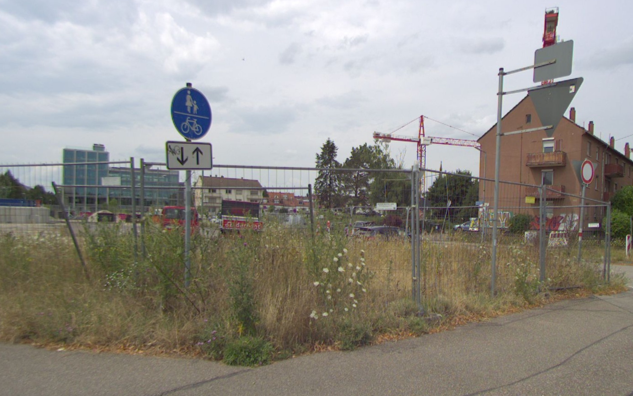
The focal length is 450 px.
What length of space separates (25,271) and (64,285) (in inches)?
40.5

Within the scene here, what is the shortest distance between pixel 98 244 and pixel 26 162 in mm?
2028

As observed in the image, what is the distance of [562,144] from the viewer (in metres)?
38.9

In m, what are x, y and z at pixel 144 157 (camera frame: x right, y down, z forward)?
(-2.13, -0.47, 5.89)

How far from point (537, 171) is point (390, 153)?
2870 centimetres

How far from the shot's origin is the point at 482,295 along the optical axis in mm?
6670

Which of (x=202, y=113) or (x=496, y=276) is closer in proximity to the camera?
(x=202, y=113)

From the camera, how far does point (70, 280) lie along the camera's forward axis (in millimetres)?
6272

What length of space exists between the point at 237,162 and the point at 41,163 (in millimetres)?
2616

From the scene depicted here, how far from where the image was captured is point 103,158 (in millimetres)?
5859

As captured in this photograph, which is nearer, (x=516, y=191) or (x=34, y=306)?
(x=34, y=306)

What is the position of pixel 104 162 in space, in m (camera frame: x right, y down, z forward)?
(-2.67, -0.42, 6.03)

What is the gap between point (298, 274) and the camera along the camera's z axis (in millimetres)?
5976

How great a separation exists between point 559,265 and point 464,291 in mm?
3025

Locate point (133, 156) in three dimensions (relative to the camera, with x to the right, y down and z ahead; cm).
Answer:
(-224, -48, 584)

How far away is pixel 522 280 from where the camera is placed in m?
7.32

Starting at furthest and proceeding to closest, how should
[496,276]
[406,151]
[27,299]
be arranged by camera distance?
[406,151]
[496,276]
[27,299]

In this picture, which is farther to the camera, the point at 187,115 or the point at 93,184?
the point at 93,184

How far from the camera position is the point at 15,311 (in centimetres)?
518

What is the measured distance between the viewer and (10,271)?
21.2ft

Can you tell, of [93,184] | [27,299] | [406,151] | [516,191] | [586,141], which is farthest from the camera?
[406,151]

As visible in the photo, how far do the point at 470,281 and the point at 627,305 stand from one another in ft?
9.02

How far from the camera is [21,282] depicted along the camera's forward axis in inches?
249
